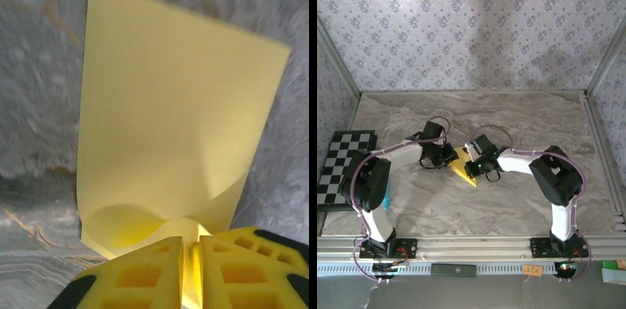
Query: Can you tell me how I should move the hand, sideways, vertically and forward or back, to get to the sheet at pixel column 171, row 117?
A. left 0.9 cm, up 3.8 cm and forward 4.2 cm B. left 0.9 cm, down 3.8 cm and forward 4.2 cm
Result: A.
